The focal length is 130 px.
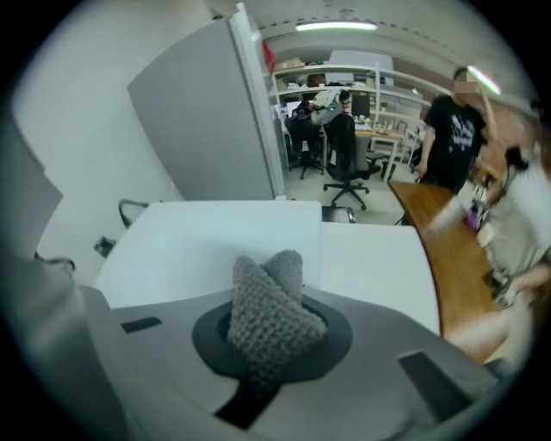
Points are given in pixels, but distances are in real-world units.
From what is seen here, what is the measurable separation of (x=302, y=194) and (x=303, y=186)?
20.5 cm

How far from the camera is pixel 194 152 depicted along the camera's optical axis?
1.524 ft

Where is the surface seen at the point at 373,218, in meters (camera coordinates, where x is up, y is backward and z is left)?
(0.006, -1.488, -1.272)

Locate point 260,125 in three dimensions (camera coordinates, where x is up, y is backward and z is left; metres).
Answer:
(0.321, -0.388, 0.057)

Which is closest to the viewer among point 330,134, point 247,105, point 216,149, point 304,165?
point 247,105

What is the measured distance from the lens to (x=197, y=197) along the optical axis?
65.3 cm

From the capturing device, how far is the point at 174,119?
35.1 cm

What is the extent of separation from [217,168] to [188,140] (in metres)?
0.172

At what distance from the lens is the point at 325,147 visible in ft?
6.918

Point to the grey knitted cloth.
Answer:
(266, 309)

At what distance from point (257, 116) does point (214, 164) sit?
27.0 centimetres

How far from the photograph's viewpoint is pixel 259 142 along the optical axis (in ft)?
1.433

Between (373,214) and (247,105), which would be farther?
(373,214)

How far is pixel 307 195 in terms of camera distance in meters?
1.979

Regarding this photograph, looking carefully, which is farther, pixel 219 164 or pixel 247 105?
pixel 219 164

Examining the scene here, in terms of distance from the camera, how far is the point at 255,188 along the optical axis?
592 mm

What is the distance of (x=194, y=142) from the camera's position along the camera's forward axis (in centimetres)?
43.1

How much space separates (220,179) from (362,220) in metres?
1.671
